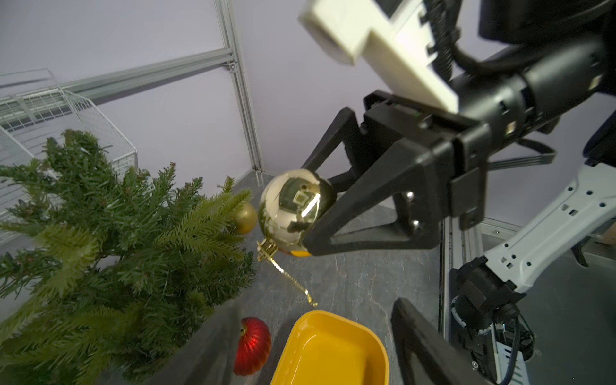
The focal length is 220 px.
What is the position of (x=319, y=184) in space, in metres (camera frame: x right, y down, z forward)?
(0.005, -0.003, 0.134)

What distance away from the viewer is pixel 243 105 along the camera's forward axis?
79.0 centimetres

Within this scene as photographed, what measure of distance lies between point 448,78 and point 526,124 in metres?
0.050

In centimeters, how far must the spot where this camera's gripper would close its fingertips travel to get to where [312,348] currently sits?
38.6

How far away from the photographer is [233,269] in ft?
1.026

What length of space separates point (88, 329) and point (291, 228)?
275mm

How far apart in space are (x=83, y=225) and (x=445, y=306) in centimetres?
59.8

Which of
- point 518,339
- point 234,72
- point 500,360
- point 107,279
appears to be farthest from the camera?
point 234,72

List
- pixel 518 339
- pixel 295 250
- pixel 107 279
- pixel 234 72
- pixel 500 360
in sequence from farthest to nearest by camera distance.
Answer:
pixel 234 72
pixel 500 360
pixel 518 339
pixel 107 279
pixel 295 250

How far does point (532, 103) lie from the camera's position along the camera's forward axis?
0.118 metres

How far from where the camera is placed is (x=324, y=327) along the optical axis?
1.343 feet

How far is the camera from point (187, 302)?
0.779ft

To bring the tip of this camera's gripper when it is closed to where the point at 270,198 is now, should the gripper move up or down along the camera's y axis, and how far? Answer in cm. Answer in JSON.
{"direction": "up", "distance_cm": 4.5}

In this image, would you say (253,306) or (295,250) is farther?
(253,306)

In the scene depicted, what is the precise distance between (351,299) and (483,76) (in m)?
0.457

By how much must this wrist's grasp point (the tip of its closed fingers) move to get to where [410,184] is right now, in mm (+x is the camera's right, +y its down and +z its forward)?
(48, -53, 10)

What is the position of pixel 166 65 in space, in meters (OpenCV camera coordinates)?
(-0.355, -0.284, 0.529)

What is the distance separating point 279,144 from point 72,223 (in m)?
0.661

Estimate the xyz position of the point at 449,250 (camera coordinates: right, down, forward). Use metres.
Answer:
(0.364, 0.148, 0.568)

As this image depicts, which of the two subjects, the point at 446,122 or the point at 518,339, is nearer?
the point at 446,122

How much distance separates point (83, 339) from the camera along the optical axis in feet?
0.736

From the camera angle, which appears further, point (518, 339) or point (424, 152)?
point (518, 339)

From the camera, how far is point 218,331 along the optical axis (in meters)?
0.076

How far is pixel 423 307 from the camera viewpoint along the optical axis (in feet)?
1.508

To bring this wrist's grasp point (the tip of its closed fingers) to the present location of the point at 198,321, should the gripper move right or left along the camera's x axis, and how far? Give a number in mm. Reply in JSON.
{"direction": "left", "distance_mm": 125}

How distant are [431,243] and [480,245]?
0.597 m

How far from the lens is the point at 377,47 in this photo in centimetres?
10.0
